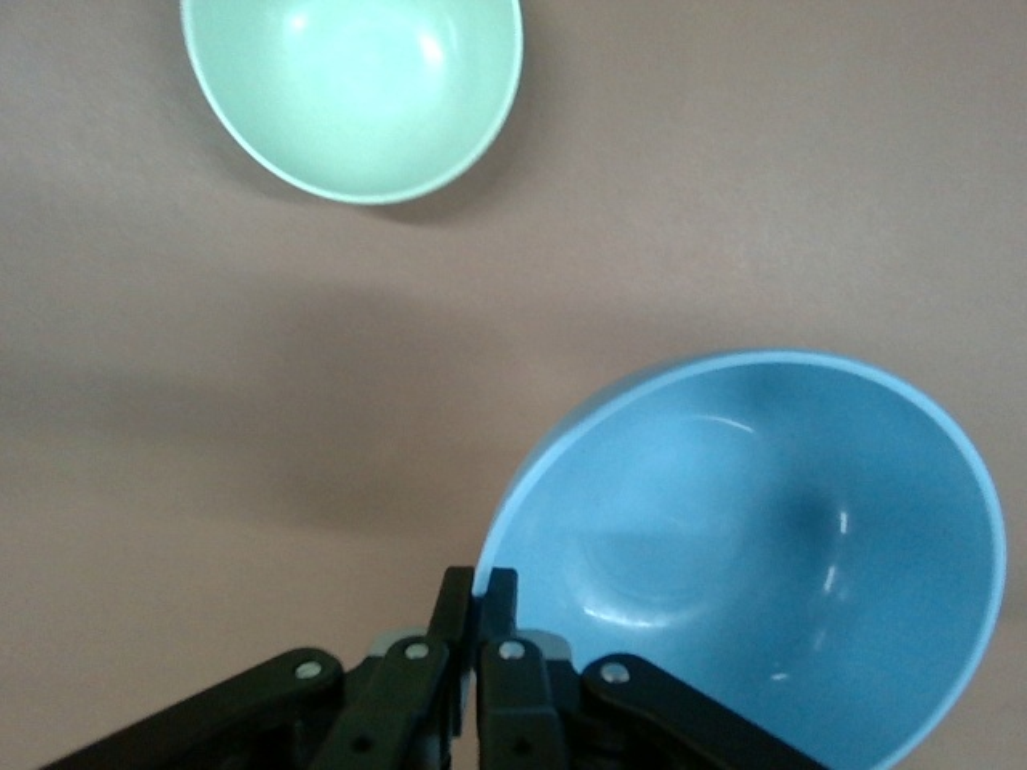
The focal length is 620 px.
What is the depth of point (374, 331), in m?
0.34
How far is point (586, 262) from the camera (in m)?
0.34
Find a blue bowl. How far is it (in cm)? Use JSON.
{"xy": [764, 522], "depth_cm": 19.0}
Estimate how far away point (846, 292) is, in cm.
37.2
